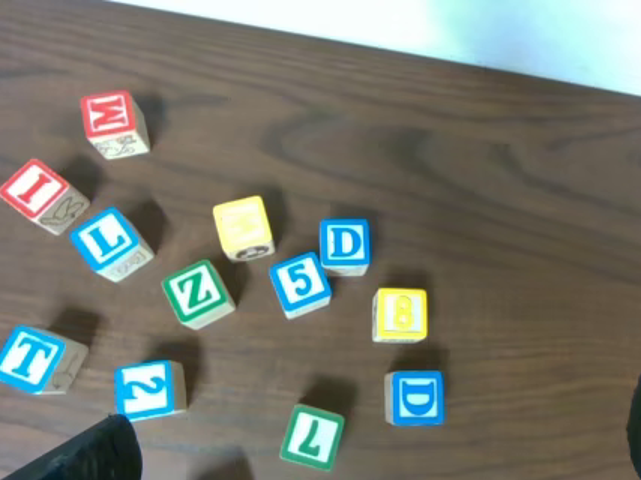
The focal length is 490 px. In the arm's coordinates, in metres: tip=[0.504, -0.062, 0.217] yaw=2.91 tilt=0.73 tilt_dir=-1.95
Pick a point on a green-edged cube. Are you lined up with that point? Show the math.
Green-edged cube: pixel (309, 447)
Where the gripper would land if lowered vertically: (330, 425)
Offset right in the image ≈ -0.012 m
Offset up in the image ≈ -0.012 m
Image right, in the arm's axes = (cos(yaw), sin(yaw)) = (cos(2.91), sin(2.91)) = (-0.973, 0.230)
Image up, in the arm's axes = (-sin(yaw), cos(yaw)) = (-0.230, -0.973)
Move = offset right · image right + offset up · image up = -0.012 · (-0.973, 0.230) + (-0.012) · (-0.230, -0.973) = (0.014, 0.009) m
Target = tip + move = (0.504, -0.062) + (0.014, 0.009) = (0.518, -0.053) m
Distance to move = √(0.014² + 0.009²) = 0.017 m
Lined up (within 0.02 m)? 0.017 < 0.02, so yes
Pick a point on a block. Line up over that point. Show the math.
Block: pixel (39, 194)
Where the gripper would land if lowered vertically: (330, 425)
Offset right in the image ≈ -0.178 m
Offset up in the image ≈ 0.131 m
Image right, in the arm's axes = (cos(yaw), sin(yaw)) = (cos(2.91), sin(2.91)) = (-0.973, 0.230)
Image up, in the arm's axes = (-sin(yaw), cos(yaw)) = (-0.230, -0.973)
Move = offset right · image right + offset up · image up = -0.178 · (-0.973, 0.230) + 0.131 · (-0.230, -0.973) = (0.143, -0.168) m
Target = tip + move = (0.504, -0.062) + (0.143, -0.168) = (0.647, -0.230) m
Distance to move = √(0.143² + (-0.168)²) = 0.221 m
Lined up before the move (within 0.02 m)? 0.221 ≥ 0.02, so no
